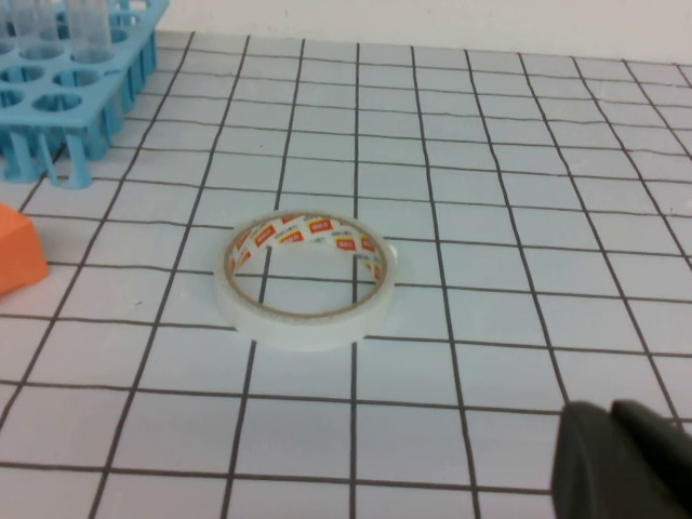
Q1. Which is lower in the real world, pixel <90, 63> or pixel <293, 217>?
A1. Pixel <293, 217> is lower.

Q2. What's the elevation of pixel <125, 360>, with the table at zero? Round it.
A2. Its height is 0 in.

